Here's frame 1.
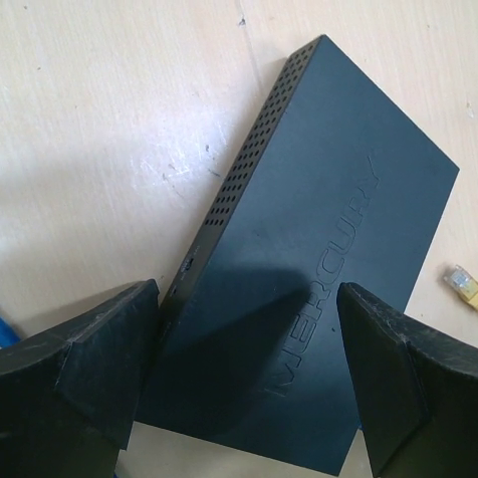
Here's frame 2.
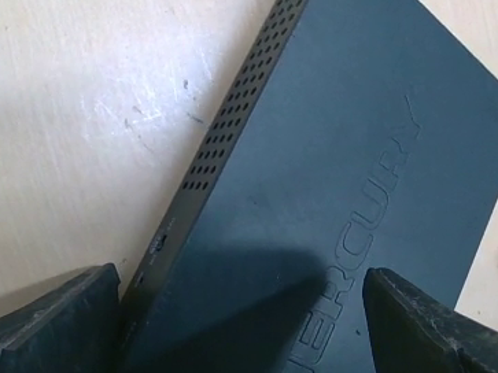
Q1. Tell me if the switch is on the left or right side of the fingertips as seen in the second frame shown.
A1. Right

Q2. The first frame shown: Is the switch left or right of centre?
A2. Right

